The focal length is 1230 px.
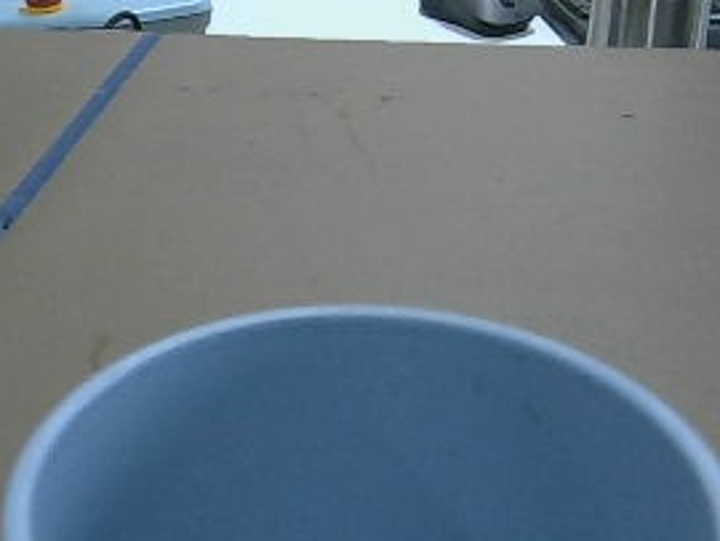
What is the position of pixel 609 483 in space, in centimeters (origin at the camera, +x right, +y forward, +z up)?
(3.0, 15.7, -2.6)

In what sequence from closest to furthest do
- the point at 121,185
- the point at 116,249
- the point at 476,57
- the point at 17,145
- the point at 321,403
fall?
the point at 321,403 < the point at 116,249 < the point at 121,185 < the point at 17,145 < the point at 476,57

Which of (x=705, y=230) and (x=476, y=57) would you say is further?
(x=476, y=57)

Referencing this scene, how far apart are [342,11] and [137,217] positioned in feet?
1.949

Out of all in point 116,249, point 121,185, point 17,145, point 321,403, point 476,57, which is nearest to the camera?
point 321,403

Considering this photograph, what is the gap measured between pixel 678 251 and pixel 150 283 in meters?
0.175

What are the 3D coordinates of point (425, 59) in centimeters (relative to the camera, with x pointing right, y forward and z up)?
(3.0, 59.1, 10.0)

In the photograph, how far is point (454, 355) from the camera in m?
0.166

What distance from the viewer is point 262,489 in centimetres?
17.0

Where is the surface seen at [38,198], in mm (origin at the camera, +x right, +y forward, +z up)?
(-119, 448, 27)

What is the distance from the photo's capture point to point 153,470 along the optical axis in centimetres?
16.0

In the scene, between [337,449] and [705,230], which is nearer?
[337,449]

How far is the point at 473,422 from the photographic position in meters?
0.168

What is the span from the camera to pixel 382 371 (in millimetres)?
167

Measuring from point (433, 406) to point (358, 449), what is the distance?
0.040 ft

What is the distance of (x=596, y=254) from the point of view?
42.0cm

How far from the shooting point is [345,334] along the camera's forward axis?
0.541 feet

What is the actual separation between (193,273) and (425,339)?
0.800 ft

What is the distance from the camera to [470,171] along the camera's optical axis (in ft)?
1.567

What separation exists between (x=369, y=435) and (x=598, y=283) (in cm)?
24.3

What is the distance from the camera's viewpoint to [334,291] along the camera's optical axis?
393mm

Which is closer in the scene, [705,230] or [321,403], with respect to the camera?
[321,403]

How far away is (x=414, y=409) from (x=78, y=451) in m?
0.047
